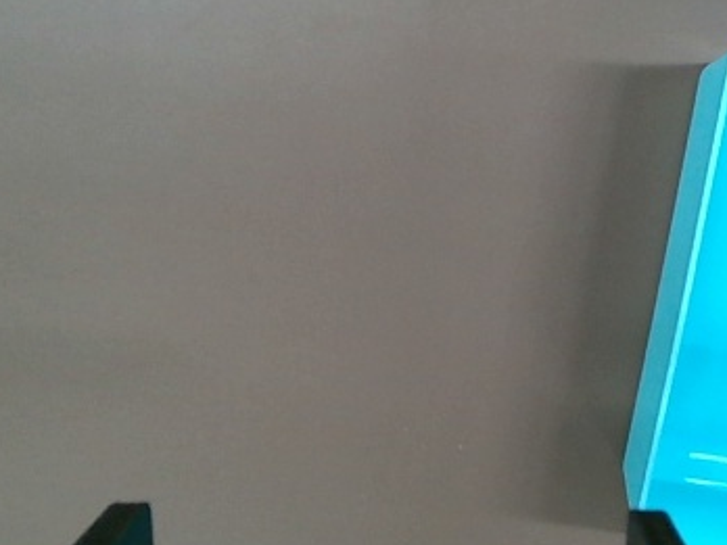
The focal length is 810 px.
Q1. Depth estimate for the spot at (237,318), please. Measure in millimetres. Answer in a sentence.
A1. It's roughly 598 mm from the lens.

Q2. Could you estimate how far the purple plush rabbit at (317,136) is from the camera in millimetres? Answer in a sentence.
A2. I can't see the purple plush rabbit here.

